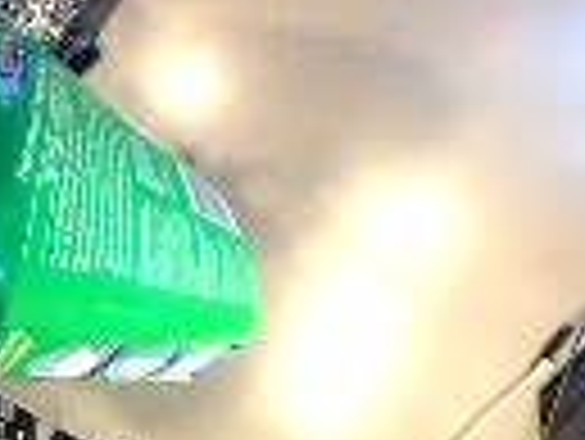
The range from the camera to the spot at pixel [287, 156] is 26 cm.
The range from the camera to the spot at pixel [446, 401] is 32 cm.
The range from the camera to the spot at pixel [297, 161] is 27 cm.
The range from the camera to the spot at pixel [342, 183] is 27 cm.
